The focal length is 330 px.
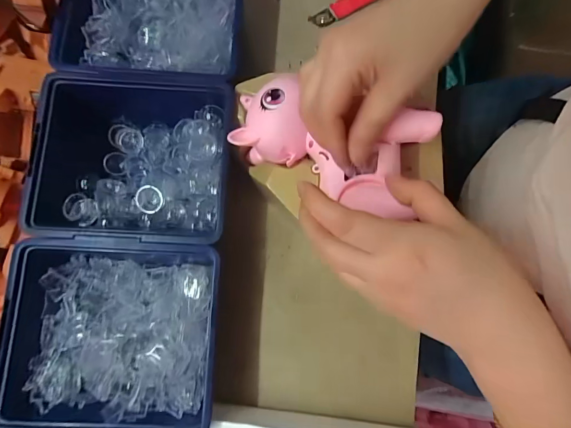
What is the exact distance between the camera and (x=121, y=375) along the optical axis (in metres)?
0.270

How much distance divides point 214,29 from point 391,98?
8.07 inches

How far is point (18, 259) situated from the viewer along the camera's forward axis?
0.868ft

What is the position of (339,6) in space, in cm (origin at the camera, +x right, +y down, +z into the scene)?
(5.7, -21.8, 35.1)

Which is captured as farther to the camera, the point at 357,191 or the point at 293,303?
the point at 293,303

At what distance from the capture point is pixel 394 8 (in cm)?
18.8

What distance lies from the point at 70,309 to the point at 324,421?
0.230 metres

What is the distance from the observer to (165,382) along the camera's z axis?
0.263 m

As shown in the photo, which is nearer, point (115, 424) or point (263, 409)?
point (115, 424)

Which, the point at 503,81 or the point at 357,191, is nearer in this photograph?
the point at 357,191

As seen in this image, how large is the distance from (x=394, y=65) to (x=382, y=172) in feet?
0.232

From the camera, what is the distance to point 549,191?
0.805 ft

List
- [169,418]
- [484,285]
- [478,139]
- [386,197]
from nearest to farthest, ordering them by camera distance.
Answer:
[484,285], [386,197], [169,418], [478,139]

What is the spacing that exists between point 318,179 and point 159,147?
0.550 ft

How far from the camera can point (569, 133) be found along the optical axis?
24.3cm

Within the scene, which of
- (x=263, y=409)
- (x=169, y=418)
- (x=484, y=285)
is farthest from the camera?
(x=263, y=409)

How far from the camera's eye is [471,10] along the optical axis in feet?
0.637

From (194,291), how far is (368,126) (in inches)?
7.82

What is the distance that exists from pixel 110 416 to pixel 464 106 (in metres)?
0.472

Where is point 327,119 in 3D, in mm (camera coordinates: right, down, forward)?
(26, -58, 206)

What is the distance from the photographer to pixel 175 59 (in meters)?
0.325

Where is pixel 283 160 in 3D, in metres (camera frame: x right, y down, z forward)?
(-0.002, -0.045, 0.280)

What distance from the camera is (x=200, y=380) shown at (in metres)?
0.263
